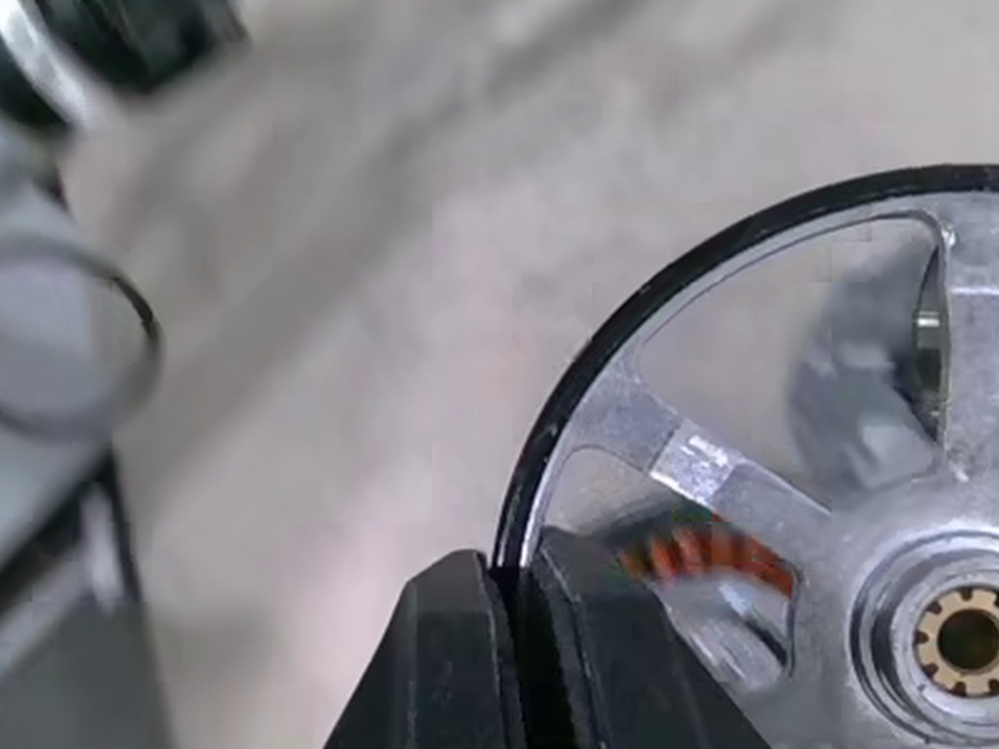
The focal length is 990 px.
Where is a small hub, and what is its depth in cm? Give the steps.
Position in the image: (972, 632)
Endpoints: (974, 587), (974, 697)
Apparent size = 697 - 587 = 110 px
Real size: about 1.0 cm
Depth = focal length * real size / apparent size = 990 * 1.0 / 110 = 9.0 cm
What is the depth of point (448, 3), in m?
0.394
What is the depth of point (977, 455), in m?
0.092
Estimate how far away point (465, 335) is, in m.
0.303
